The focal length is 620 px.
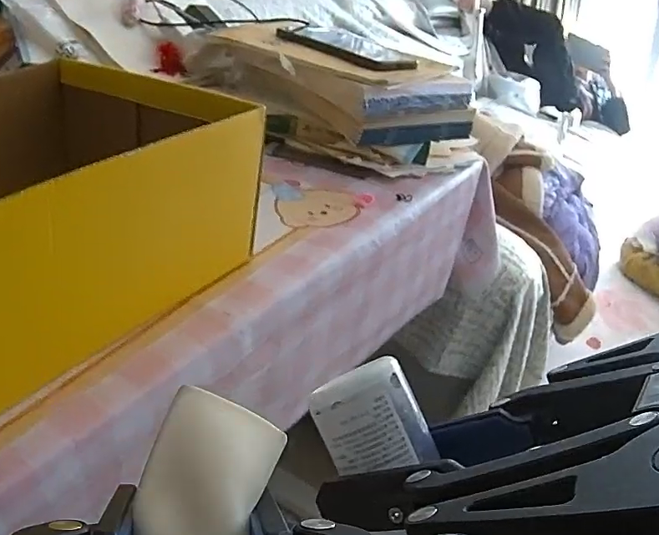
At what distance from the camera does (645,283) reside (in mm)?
2258

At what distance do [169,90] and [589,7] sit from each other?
3740 millimetres

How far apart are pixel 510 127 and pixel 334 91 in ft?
3.33

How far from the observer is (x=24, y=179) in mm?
476

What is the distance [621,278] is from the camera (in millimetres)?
2285

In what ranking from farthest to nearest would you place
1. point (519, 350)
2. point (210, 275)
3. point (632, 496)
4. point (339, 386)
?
1. point (519, 350)
2. point (210, 275)
3. point (339, 386)
4. point (632, 496)

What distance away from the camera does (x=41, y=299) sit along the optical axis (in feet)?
0.91

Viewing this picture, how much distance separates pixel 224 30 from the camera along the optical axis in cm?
67.5

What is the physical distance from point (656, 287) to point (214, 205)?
7.583ft

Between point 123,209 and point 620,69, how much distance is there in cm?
384.3

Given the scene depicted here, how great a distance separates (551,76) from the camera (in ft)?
8.46

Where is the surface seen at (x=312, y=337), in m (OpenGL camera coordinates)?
(-0.013, -0.054, -0.486)

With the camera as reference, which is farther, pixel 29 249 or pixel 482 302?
pixel 482 302

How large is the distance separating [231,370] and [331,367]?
0.18 meters

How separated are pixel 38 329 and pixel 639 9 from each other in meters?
4.05

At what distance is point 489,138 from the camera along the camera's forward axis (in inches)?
55.16

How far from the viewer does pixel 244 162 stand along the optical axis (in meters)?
0.39

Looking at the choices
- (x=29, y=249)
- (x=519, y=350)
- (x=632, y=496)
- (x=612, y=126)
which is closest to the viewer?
(x=632, y=496)

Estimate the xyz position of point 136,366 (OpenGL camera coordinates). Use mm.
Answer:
(-106, -55, -331)

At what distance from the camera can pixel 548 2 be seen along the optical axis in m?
3.32

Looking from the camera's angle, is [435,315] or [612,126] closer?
[435,315]

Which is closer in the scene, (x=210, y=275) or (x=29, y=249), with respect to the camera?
(x=29, y=249)

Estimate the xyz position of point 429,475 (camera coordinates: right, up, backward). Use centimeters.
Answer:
(2.9, -5.5, -16.3)
